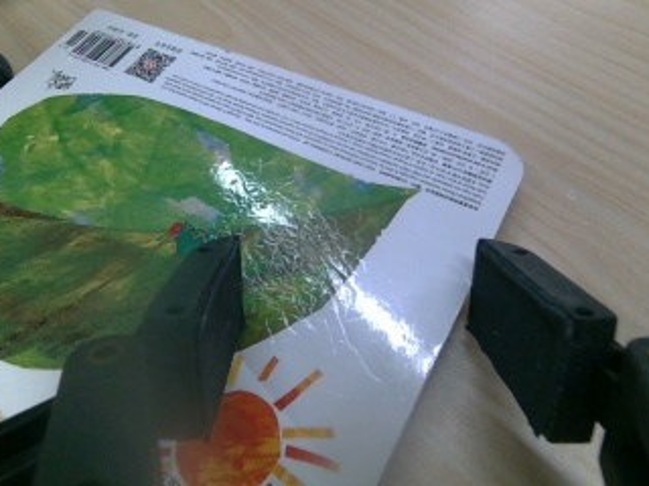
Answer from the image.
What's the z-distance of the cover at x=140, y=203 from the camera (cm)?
12.9 cm
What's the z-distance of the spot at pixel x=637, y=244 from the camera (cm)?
11.6 cm
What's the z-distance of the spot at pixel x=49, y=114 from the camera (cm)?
15.1 cm
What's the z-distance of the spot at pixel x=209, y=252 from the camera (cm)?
8.8 cm
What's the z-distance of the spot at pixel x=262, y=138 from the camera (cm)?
14.0 cm
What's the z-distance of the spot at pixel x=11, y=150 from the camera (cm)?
14.4 cm
